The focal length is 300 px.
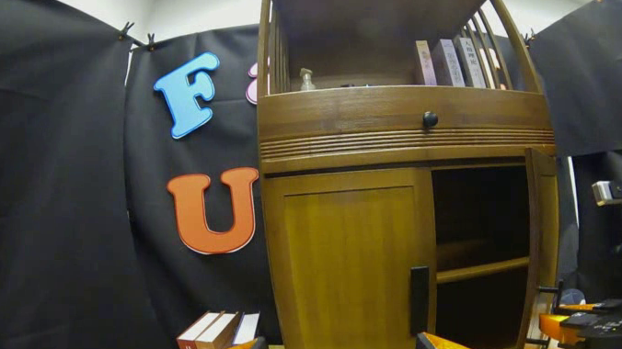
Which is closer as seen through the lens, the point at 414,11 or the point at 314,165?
the point at 314,165

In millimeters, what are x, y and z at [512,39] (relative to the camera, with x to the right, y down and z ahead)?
(444, -384, 496)

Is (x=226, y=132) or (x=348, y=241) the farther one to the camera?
(x=226, y=132)

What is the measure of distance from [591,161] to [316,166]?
1.01 m

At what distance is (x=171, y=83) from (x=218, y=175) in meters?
0.47

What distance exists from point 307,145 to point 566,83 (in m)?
1.24

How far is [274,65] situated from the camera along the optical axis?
60.8cm

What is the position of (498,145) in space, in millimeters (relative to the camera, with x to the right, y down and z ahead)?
(321, -68, 437)

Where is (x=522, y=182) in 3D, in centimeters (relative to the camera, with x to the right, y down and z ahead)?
(50.4, 0.4, 57.8)

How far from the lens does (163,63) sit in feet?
3.32

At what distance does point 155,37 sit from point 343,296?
137.2 cm

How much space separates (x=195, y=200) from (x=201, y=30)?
0.81 metres

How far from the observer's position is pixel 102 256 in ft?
2.36

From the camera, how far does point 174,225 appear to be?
0.92 m

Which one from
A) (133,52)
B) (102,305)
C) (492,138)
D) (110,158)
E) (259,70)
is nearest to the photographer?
(492,138)

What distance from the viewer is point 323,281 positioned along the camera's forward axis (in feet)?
1.47

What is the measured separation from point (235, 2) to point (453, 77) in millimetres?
1048

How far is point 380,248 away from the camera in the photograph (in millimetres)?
445

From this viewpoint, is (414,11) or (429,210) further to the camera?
(414,11)

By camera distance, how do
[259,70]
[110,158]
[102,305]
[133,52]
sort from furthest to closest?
[133,52] → [110,158] → [102,305] → [259,70]

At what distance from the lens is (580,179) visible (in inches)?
29.35

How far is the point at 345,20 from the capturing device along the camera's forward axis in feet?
2.46

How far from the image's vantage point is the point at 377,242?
44.6 centimetres
